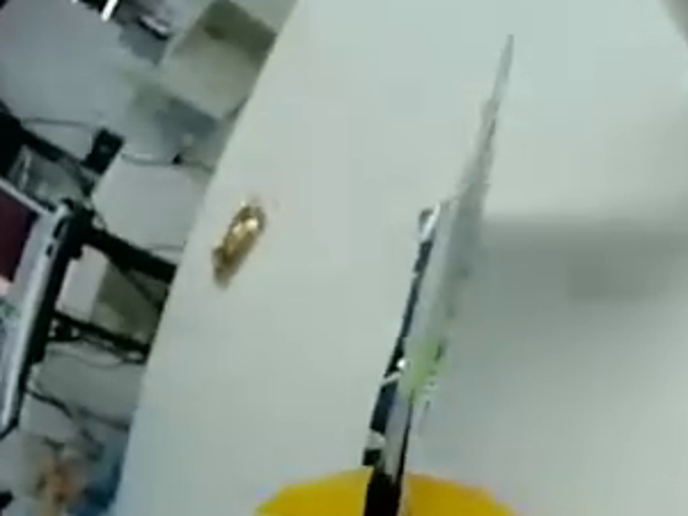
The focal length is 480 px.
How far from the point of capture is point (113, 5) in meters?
4.096

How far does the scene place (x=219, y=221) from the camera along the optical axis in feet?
1.425

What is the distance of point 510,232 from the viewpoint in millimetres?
170

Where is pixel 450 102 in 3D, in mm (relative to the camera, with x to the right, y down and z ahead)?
(54, -79, 234)

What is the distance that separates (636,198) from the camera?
0.133 meters

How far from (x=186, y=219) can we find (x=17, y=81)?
2955 mm

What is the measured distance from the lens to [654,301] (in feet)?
0.383

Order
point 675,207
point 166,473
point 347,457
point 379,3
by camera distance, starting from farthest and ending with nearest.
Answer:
point 379,3, point 166,473, point 347,457, point 675,207

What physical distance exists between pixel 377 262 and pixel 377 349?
0.144 ft

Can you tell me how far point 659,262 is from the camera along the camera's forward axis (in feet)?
0.394

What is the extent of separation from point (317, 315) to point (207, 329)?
14.0cm

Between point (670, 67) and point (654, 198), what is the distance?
5.4 centimetres

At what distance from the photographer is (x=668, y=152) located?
0.128 metres

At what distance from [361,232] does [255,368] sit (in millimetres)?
101

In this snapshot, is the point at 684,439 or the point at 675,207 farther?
the point at 675,207

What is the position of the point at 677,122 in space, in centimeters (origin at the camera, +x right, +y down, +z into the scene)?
(10.9, -4.5, 12.8)

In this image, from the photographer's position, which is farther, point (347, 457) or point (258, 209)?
point (258, 209)

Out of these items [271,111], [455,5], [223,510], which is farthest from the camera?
[271,111]

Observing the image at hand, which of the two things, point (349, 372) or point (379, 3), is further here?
point (379, 3)

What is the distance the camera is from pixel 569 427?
12.2 centimetres

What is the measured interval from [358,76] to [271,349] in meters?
0.201

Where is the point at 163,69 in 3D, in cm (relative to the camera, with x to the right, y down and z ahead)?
(-127.2, -129.6, 304.4)

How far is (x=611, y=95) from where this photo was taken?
0.154 meters
